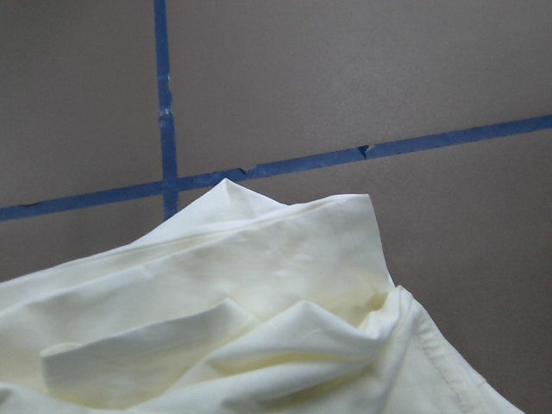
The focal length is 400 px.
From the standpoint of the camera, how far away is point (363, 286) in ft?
0.711

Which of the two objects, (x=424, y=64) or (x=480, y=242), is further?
(x=424, y=64)

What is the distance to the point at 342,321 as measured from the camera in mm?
193

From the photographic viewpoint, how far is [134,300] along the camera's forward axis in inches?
8.39

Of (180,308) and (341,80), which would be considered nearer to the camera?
(180,308)

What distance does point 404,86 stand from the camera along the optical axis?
28.0cm

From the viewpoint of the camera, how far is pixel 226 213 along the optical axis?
0.783ft

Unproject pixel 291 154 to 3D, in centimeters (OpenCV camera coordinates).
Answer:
(0.9, -3.4, 26.5)

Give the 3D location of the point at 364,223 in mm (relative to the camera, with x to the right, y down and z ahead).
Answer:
(50, 10, 227)

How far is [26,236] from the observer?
0.833 ft

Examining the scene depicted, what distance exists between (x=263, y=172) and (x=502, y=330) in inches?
6.43

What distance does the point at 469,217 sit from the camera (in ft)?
0.782

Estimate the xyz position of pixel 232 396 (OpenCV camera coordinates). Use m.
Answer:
(-0.020, 0.087, 0.182)

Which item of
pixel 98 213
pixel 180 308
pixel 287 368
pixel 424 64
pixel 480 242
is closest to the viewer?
pixel 287 368

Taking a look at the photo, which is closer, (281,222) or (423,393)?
(423,393)

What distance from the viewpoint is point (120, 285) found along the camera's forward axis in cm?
22.0

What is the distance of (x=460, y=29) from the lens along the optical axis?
0.975 ft

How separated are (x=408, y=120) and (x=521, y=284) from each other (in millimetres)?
122

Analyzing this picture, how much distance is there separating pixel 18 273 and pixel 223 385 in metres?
0.152

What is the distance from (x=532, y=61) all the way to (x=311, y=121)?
16.3 cm

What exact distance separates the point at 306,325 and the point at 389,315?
46 millimetres

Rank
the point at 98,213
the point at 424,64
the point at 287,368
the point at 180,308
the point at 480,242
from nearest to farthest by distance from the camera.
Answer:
1. the point at 287,368
2. the point at 180,308
3. the point at 480,242
4. the point at 98,213
5. the point at 424,64

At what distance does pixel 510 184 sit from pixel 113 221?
0.815ft
